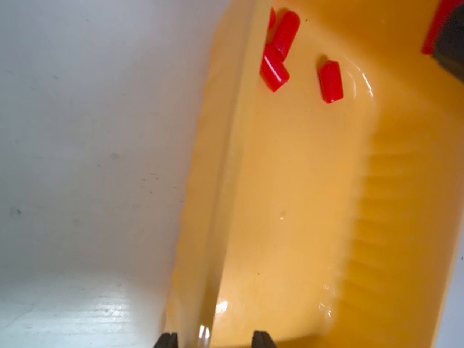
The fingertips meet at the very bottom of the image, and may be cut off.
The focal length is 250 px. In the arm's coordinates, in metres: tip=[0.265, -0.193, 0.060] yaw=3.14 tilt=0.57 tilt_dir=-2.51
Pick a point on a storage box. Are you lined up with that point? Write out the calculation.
Storage box: at (288, 216)
Where the gripper would land: (176, 289)
Gap right in the picture: about 0.077 m
Gap up in the picture: about 0.032 m
Picture right, in the arm's axes = (cos(yaw), sin(yaw)) = (cos(3.14), sin(3.14)) = (-1.000, 0.002)
Picture up, in the arm's axes = (-sin(yaw), cos(yaw)) = (-0.002, -1.000)
Move = gap right * picture right + gap up * picture up = 0.077 * (-1.000, 0.002) + 0.032 * (-0.002, -1.000) = (-0.077, -0.032) m
Goal = tip + move = (0.265, -0.193) + (-0.077, -0.032) = (0.188, -0.225) m
Distance to move = sqrt((-0.077)^2 + (-0.032)^2) = 0.083 m
Lined up (within 0.02 m)? 0.083 >= 0.02, so no
